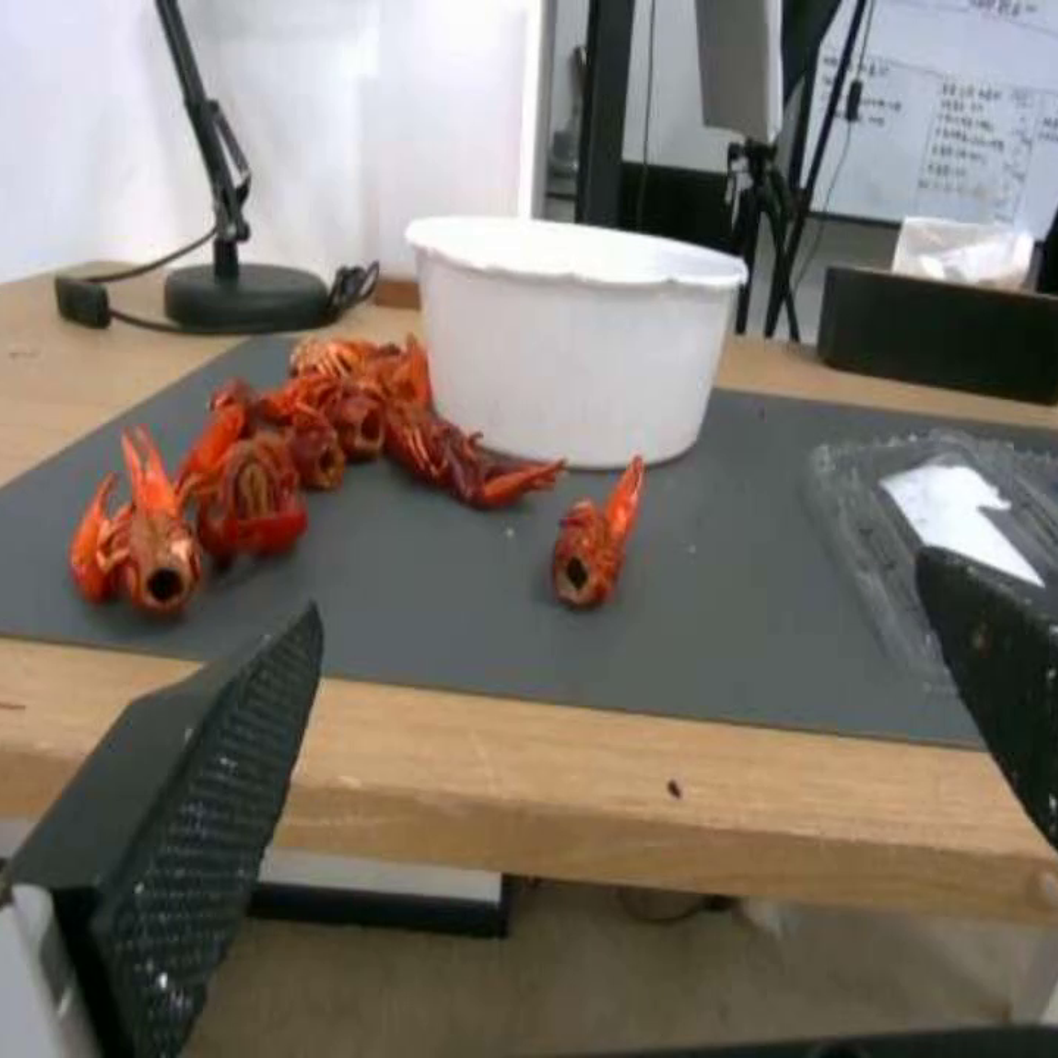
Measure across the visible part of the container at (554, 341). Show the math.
True span ≈ 18.0 cm
Edges: (425, 321), (716, 367)
Span in the image = √((716 − 425)² + (367 − 321)²) = 295 px
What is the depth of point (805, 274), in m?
2.546
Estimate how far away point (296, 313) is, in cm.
64.6
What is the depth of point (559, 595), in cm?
30.3
